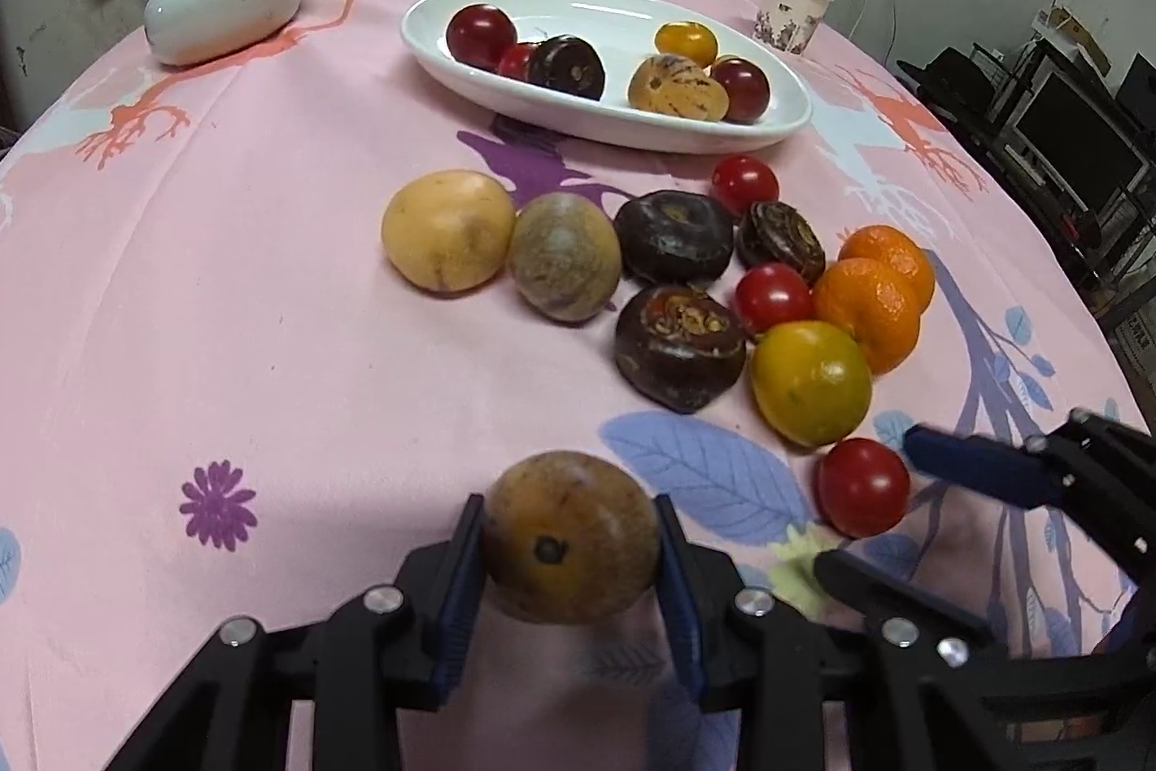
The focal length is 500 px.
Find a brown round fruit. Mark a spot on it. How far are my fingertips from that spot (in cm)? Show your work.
Where the fingertips would meet: at (566, 509), depth: about 13.1 cm
Brown round fruit: at (569, 539), depth: about 9.7 cm
Forward = object depth - fingertip depth = 9.7 - 13.1 = -3.4 cm
Right of the fingertips: about 0.1 cm
Down from the fingertips: about -0.3 cm
Total distance = sqrt(forward^2 + right^2 + down^2) = sqrt((-3.4)^2 + 0.1^2 + (-0.3)^2) = 3.4 cm
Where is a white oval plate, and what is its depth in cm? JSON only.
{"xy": [618, 21], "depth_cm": 31.8}
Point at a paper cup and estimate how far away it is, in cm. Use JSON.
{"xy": [791, 14], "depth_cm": 33.7}
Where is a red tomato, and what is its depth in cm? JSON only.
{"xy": [862, 480], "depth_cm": 12.4}
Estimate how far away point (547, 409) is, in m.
0.148
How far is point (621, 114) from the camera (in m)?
0.183
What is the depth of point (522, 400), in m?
0.149
